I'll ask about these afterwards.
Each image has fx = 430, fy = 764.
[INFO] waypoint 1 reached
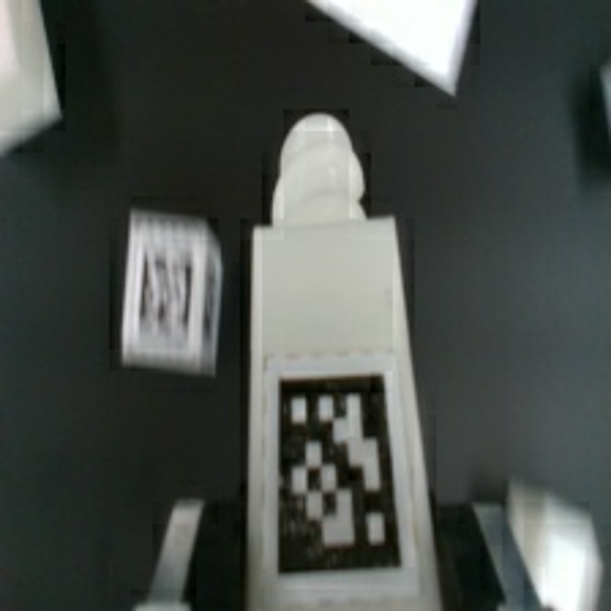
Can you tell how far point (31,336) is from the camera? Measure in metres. 0.20 m
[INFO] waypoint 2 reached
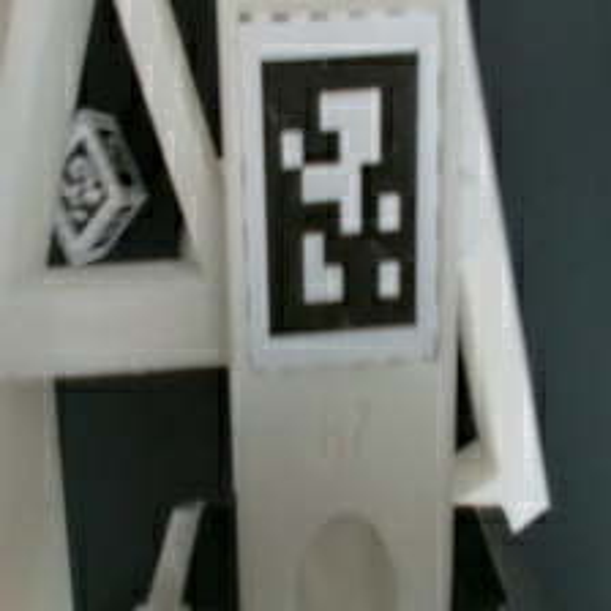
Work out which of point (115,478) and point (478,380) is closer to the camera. point (478,380)
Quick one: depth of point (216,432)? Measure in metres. 0.24 m
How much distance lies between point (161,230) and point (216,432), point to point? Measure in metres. 0.07 m
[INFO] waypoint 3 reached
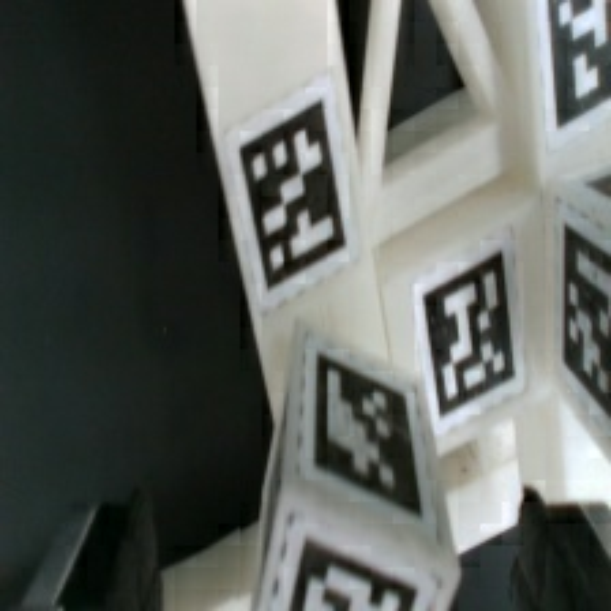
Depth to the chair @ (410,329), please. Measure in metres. 0.11 m
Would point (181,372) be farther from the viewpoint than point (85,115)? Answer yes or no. yes
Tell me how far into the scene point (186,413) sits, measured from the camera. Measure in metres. 0.21 m
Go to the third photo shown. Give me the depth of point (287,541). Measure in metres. 0.07 m
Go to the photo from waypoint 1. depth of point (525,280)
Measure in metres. 0.20 m
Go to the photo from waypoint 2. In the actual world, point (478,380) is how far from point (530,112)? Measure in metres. 0.08 m
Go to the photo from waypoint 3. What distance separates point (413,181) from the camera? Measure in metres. 0.11 m
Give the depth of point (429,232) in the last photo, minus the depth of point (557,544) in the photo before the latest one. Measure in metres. -0.14 m
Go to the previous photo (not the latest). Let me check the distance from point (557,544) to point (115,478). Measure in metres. 0.25 m
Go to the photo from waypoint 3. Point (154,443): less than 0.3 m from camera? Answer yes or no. yes
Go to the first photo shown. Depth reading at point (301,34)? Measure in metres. 0.21 m
